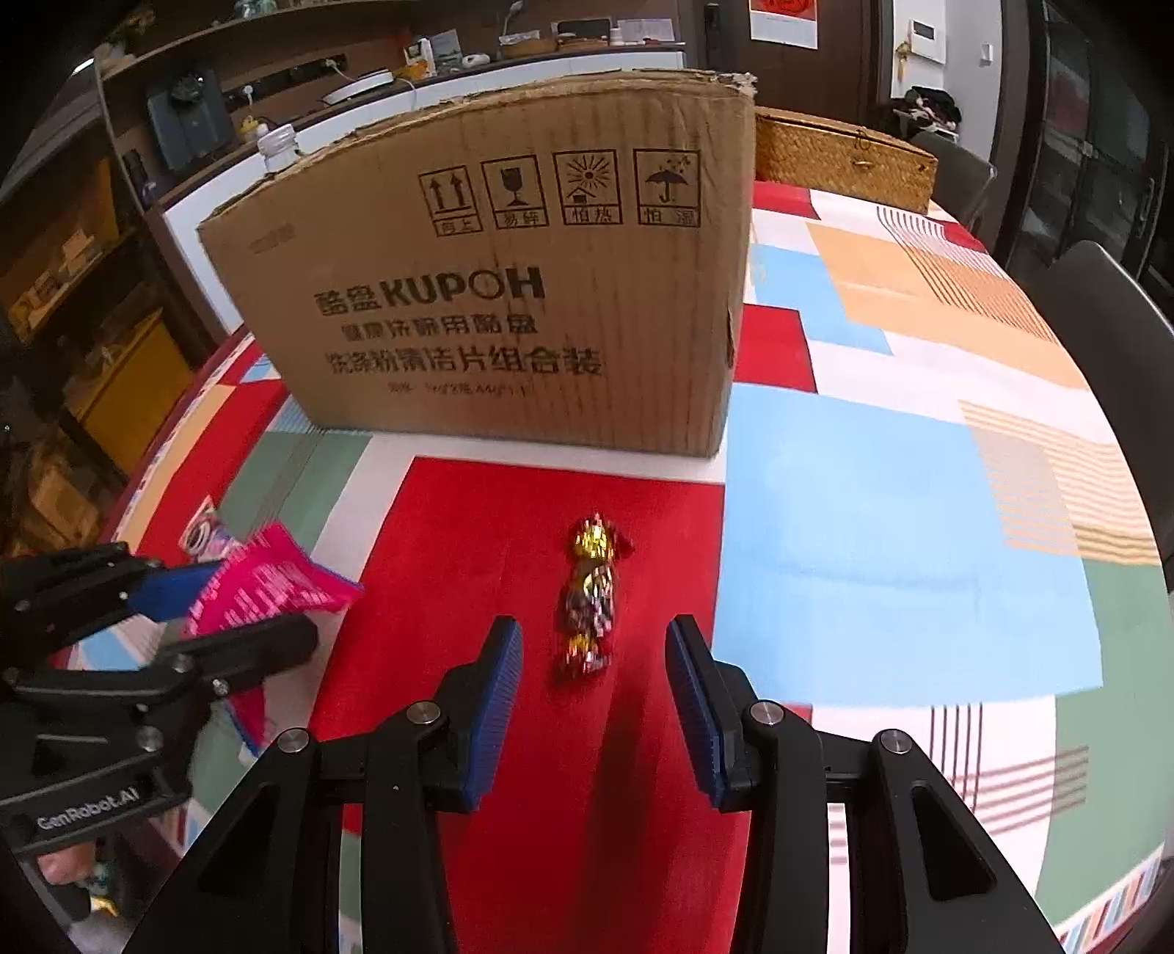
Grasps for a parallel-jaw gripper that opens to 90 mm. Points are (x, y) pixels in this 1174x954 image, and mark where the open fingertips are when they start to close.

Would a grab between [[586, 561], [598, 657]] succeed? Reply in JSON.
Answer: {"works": false, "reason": "too_narrow"}

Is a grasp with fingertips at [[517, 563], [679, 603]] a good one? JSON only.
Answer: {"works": true}

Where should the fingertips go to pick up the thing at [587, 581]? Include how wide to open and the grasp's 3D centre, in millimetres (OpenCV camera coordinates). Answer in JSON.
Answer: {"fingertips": [[532, 590], [655, 603]], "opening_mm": 46, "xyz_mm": [0, 33, 162]}

